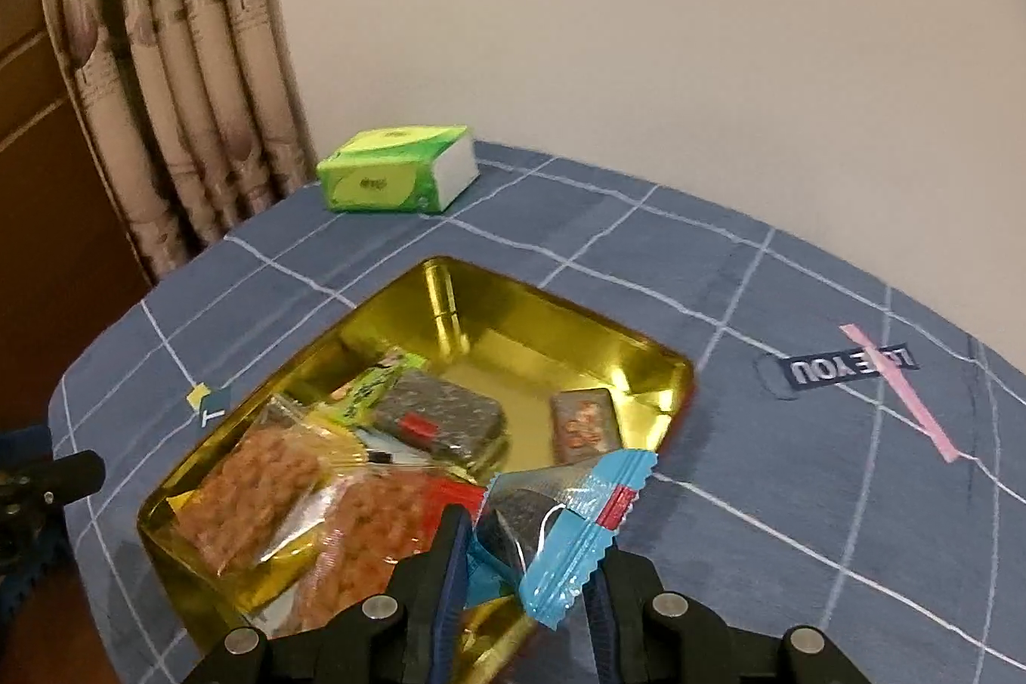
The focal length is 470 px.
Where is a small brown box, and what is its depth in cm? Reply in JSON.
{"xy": [582, 415], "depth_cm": 22.5}
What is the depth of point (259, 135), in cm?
69.9
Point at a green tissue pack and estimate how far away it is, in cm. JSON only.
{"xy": [389, 169], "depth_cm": 37.6}
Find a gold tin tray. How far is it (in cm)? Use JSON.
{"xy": [507, 340], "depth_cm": 29.0}
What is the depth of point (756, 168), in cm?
35.6
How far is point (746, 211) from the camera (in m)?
0.389
